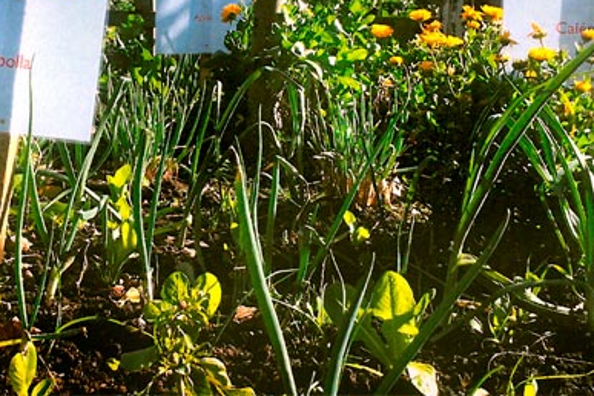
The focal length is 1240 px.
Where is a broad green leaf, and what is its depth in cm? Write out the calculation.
Position in the image: (392, 297)
Endpoints: (384, 320), (399, 273)
Size in the image = sqrt((399 - 384)^2 + (320 - 273)^2) = 49 px
Actual size ≈ 7.0 cm
Distance = focal length * actual size / size in the image = 1240 * 7.0 / 49 = 177.1 cm
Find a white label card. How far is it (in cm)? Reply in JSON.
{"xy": [8, 59], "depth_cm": 184.7}
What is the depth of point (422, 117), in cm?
261.0
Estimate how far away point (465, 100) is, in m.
2.501
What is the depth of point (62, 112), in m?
1.860
